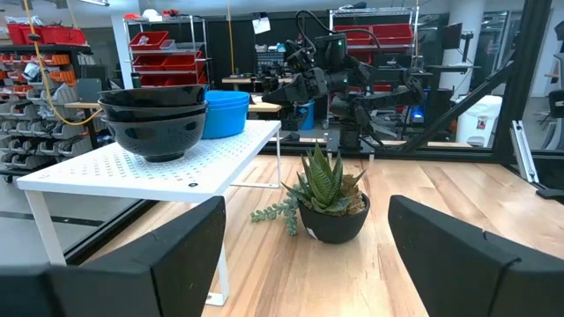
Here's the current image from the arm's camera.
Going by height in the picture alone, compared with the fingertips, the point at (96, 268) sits lower.
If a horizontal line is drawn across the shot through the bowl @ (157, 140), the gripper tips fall below it.
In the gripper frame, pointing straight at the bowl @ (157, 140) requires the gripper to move down.
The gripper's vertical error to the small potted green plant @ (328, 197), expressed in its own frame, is 0.116 meters down.
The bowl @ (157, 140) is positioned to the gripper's left.
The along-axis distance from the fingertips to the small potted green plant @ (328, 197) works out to 0.238 meters.
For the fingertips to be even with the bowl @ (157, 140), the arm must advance 0.197 meters.
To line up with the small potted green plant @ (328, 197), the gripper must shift right.
